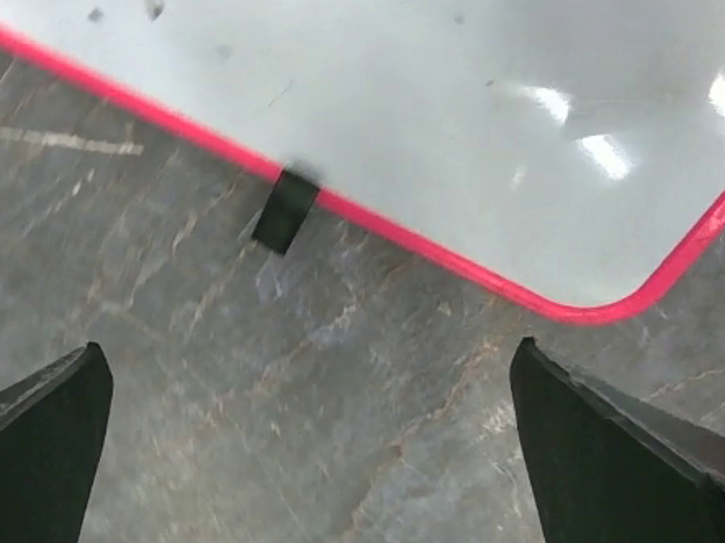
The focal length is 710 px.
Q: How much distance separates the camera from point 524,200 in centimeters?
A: 20.4 centimetres
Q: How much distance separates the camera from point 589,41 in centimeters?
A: 17.5 centimetres
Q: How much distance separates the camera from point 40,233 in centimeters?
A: 25.2 centimetres
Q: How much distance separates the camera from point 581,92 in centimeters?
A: 18.3 centimetres
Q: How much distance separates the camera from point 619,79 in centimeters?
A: 17.8 centimetres
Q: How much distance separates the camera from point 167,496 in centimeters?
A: 24.8 centimetres
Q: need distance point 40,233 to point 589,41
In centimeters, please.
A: 19.3 centimetres
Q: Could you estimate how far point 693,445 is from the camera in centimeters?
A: 9.6 centimetres
